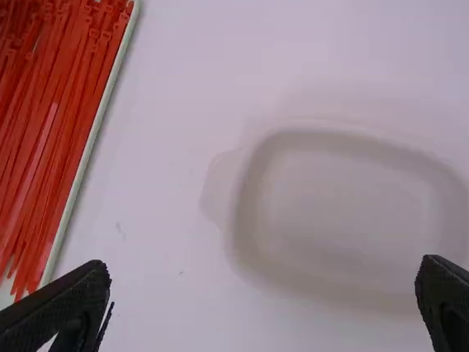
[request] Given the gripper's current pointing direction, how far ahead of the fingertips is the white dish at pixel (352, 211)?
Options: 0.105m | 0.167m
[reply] 0.167m
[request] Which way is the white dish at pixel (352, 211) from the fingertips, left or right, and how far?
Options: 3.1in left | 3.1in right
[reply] 3.1in right
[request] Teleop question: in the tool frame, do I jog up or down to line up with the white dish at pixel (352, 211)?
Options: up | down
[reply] down
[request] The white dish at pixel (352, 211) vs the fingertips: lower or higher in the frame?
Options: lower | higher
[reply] higher
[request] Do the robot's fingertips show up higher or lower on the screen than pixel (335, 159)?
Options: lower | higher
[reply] lower
